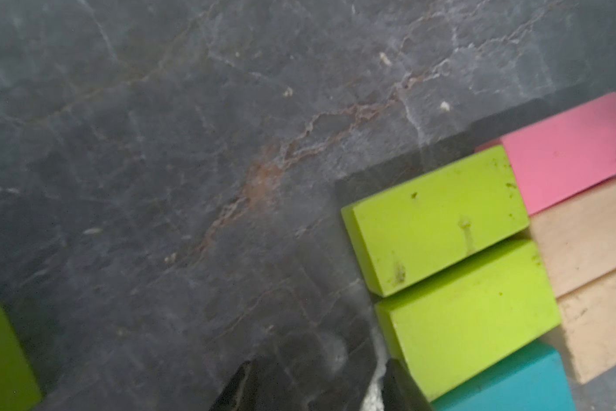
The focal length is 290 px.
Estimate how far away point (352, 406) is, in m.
0.102
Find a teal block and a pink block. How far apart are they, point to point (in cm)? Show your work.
Teal block: at (507, 407), depth ~ 9.9 cm
Pink block: at (566, 153), depth ~ 11.1 cm
Gap in the image plane ~ 8.8 cm
Depth gap = 11.1 - 9.9 = 1.2 cm
Total distance = sqrt(gap in the image plane**2 + depth gap**2) = sqrt(8.8**2 + 1.2**2) = 8.9 cm
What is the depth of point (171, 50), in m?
0.098
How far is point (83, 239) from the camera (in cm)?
9.0
